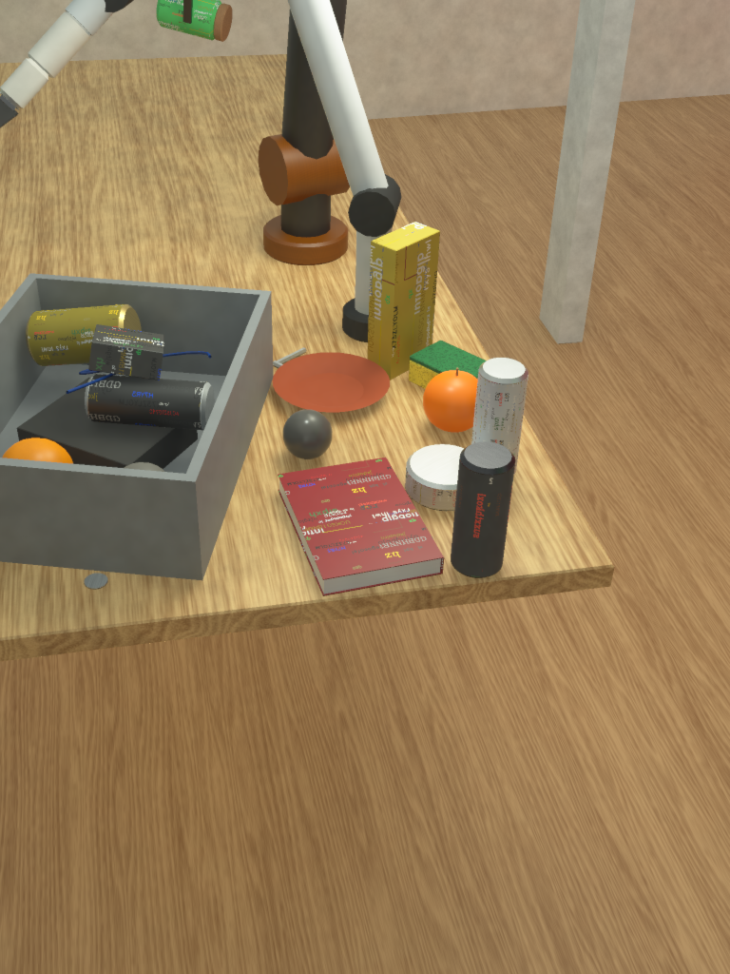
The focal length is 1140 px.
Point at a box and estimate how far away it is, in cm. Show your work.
Location: (402, 296)
Edges: (399, 374), (406, 225)
Apparent size = √((406 − 399)² + (374 − 225)²) = 149 px
Physical size ≈ 18.7 cm
Depth = focal length × physical size ÷ apparent size = 1140 × 18.7 ÷ 149 = 143.1 cm
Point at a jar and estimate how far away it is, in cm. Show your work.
Location: (203, 18)
Edges: (156, 11), (231, 22)
Apparent size = √((231 − 156)² + (22 − 11)²) = 76 px
Physical size ≈ 12.3 cm
Depth = focal length × physical size ÷ apparent size = 1140 × 12.3 ÷ 76 = 184.5 cm
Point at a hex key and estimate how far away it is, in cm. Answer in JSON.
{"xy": [289, 358], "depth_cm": 148.2}
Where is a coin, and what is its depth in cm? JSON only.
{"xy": [96, 581], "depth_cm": 112.0}
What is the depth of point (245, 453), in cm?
130.4
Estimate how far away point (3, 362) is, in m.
1.32
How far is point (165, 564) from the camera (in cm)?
112.2
